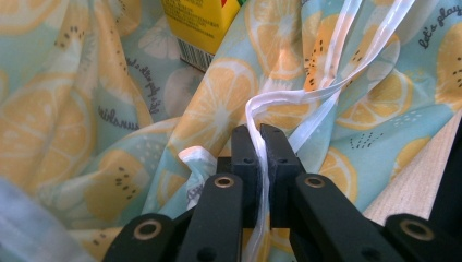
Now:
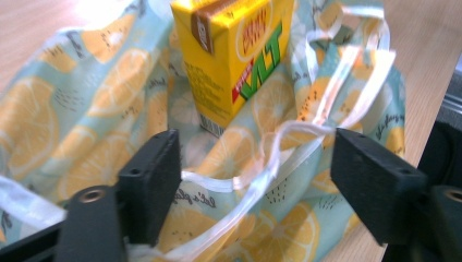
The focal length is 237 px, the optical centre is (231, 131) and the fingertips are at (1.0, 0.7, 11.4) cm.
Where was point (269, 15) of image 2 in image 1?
out of view
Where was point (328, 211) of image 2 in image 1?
[365, 150]
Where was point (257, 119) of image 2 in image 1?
[257, 44]
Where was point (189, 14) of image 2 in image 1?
out of view
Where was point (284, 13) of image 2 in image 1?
out of view
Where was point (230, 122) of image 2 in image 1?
[218, 49]
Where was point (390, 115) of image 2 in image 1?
[448, 8]
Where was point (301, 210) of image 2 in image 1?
[327, 157]
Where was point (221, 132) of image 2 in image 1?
[208, 64]
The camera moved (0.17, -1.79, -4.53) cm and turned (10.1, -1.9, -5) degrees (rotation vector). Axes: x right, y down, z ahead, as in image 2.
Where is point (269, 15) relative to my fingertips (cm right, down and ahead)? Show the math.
Match in image 1: out of view, so can't triangulate
Depth by eye ≈ 13.7 cm
Right of the camera = (x - centre x) * depth / focal length = (269 - 231) * 13.7 / 237 = 2.2 cm
Down from the camera = (y - centre y) * depth / focal length = (15 - 131) * 13.7 / 237 = -6.7 cm
From the fingertips = (right, down, depth) - fingertips = (2.2, -6.7, 13.7) - (1.0, 0.7, 11.4) = (1.2, -7.4, 2.3) cm
If I closed now, would that point be between the fingertips? no
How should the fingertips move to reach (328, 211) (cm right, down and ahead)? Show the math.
Match in image 1: (365, 150)
Lens distortion: small
Without the rotation = (365, 150) rotated by (-10.1, 1.9, 5) degrees = (376, 207)
Disparity in x = 376 - 328 = 48 px
Pixels from centre = 376 - 231 = 145 px
Depth = (focal length * move right - pixels from centre * move ahead) / disparity = (237 * 0.17 - 145 * (-4.53)) / 48 = (40.29 - (-656.85)) / 48 = 697.14 / 48 = 14.5 cm
Right of the camera = (x - centre x) * depth / focal length = (328 - 231) * 14.5 / 237 = 5.9 cm
Down from the camera = (y - centre y) * depth / focal length = (211 - 131) * 14.5 / 237 = 4.9 cm
From the fingertips = (right, down, depth) - fingertips = (5.9, 4.9, 14.5) - (1.0, 0.7, 11.4) = (4.9, 4.2, 3.1) cm
If I closed now, would that point be between the fingertips? no
